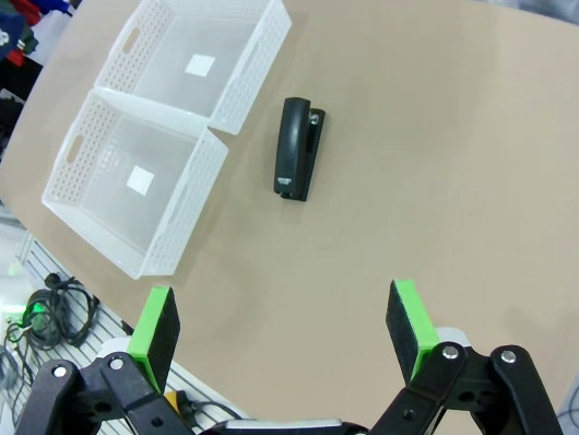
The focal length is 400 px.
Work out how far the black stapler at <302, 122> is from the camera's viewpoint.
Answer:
44.8cm
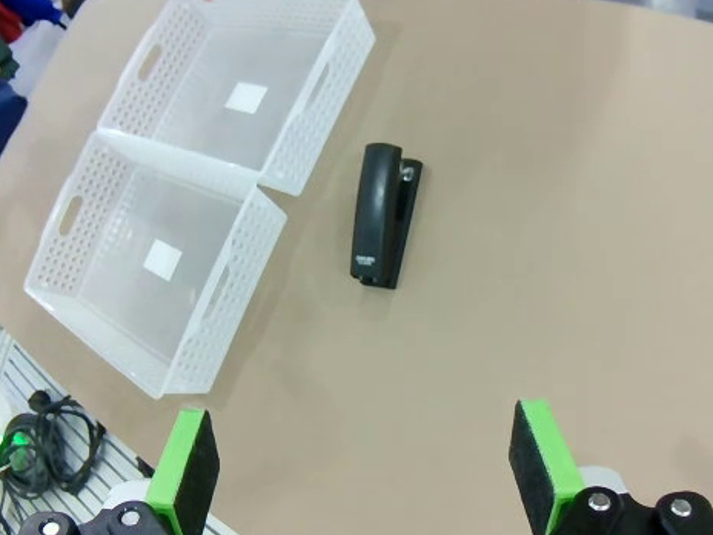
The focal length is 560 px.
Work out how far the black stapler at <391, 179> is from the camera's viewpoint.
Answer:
44.9cm
